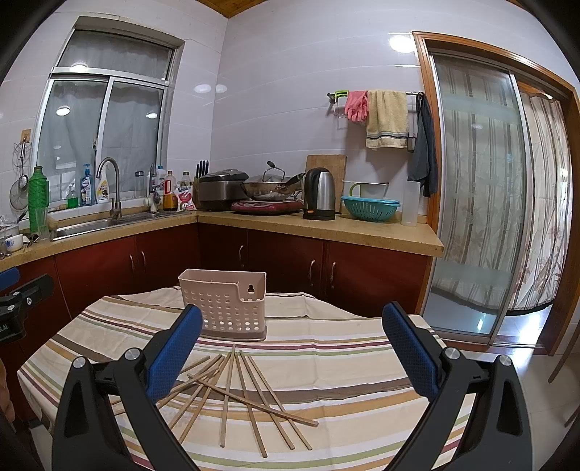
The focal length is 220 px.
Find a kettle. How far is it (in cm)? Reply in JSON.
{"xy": [319, 182], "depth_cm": 90.9}
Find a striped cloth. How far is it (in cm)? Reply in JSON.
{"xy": [331, 365], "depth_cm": 38.4}
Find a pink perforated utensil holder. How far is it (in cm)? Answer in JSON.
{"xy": [230, 301], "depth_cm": 42.4}
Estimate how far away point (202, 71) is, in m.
1.401
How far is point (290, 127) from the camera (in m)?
1.345
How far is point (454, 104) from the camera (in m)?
0.950
